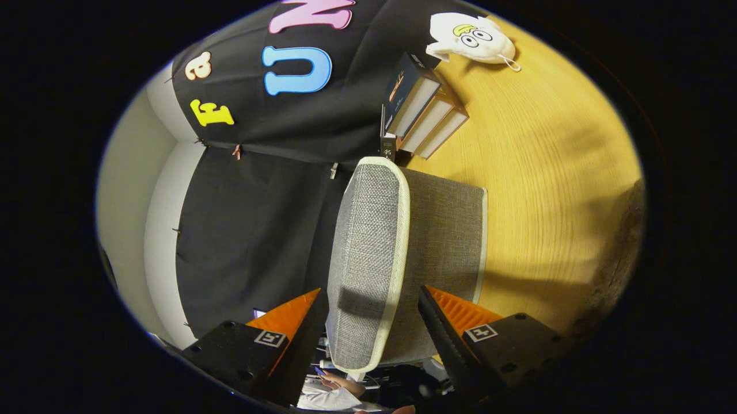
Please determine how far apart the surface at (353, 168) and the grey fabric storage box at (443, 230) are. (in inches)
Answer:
roughly 39.3 in
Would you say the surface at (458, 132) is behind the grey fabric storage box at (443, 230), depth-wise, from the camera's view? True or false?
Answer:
True
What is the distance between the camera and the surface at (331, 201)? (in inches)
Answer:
42.7 in from the camera.
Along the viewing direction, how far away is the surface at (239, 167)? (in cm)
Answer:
It's roughly 102.4 cm from the lens.
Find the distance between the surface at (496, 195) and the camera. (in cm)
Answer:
About 21.1 cm.
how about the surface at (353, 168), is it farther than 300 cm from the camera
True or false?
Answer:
False
